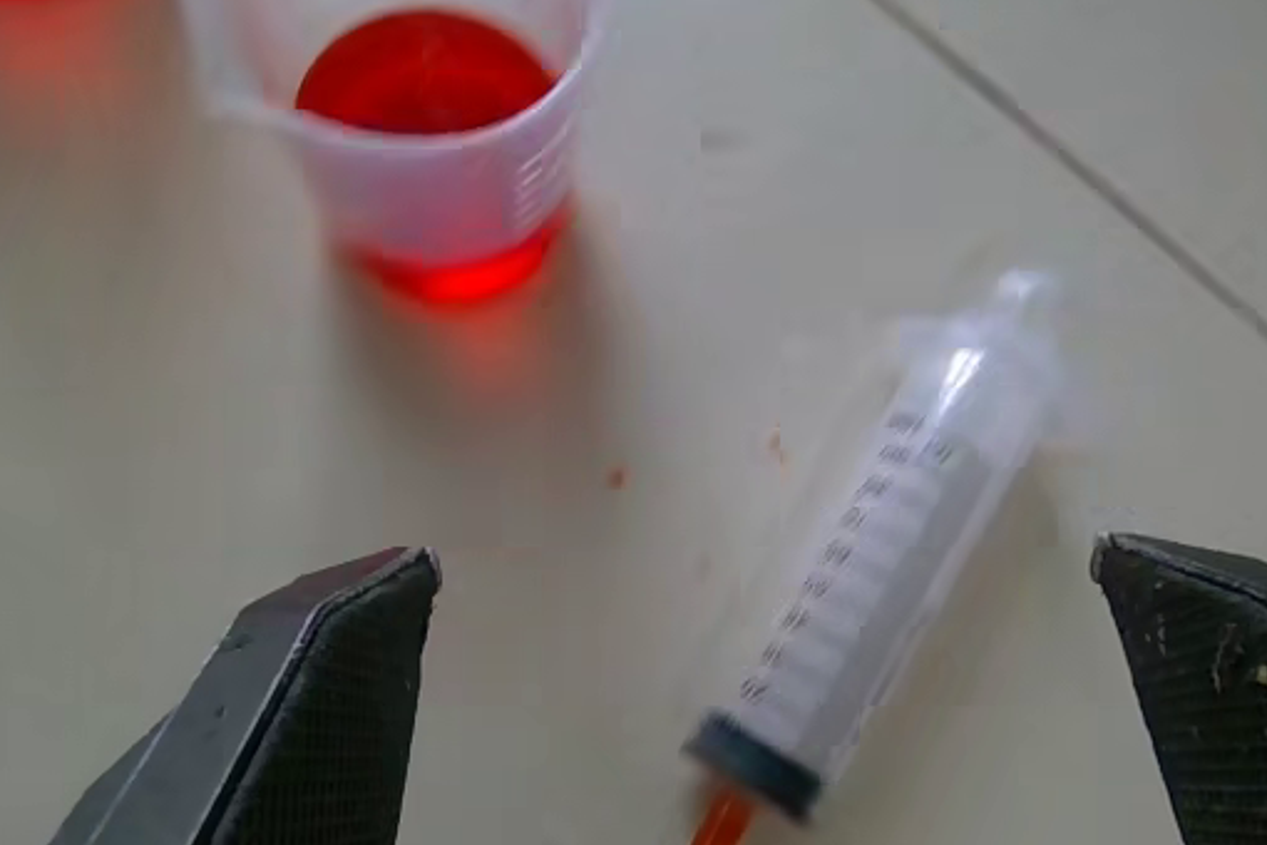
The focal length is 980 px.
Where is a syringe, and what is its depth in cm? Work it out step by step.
Location: (957, 433)
Edge pixels: (798, 563), (922, 635)
Span in pixels = √((922 - 798)² + (635 - 563)²) = 143 px
Physical span ≈ 3.6 cm
Depth = focal length × physical span / span in pixels = 980 × 3.6 / 143 = 24.7 cm
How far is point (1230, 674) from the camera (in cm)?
7.8
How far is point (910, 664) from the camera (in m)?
0.248
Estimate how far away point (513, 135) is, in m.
0.199
